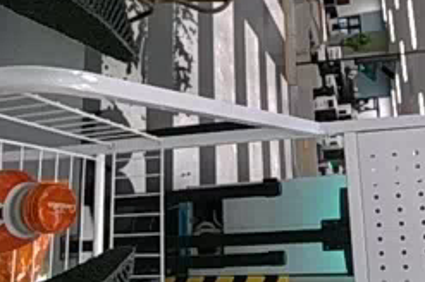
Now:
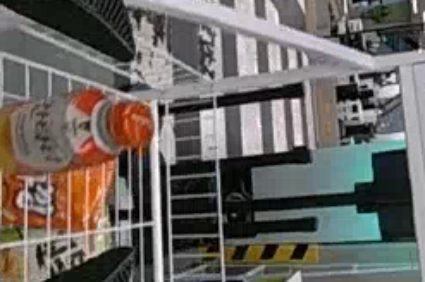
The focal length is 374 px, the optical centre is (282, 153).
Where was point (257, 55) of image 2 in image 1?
[234, 80]
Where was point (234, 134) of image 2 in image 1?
[209, 160]
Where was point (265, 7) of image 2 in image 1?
[245, 35]
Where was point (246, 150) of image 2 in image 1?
[220, 177]
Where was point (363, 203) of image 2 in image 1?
[329, 241]
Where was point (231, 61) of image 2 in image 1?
[208, 87]
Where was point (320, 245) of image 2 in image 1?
[291, 277]
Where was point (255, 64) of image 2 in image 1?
[232, 90]
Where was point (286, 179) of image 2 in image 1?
[258, 209]
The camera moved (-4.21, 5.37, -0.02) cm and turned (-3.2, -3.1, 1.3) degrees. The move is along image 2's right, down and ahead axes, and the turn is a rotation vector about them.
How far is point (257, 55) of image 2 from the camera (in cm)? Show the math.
Same point in image 1: (234, 80)
Lens distortion: small
Without the rotation = (234, 80) rotated by (3.2, 3.1, -1.3) degrees = (252, 59)
Parallax in x = 252 - 257 = -5 px, too small to triangulate
Estimated depth: about 396.8 cm
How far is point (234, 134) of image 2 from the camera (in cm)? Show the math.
Same point in image 1: (209, 160)
Lens distortion: small
Without the rotation = (209, 160) rotated by (3.2, 3.1, -1.3) degrees = (230, 141)
Parallax in y = 141 - 134 = 7 px, too small to triangulate
Estimated depth: about 314.2 cm
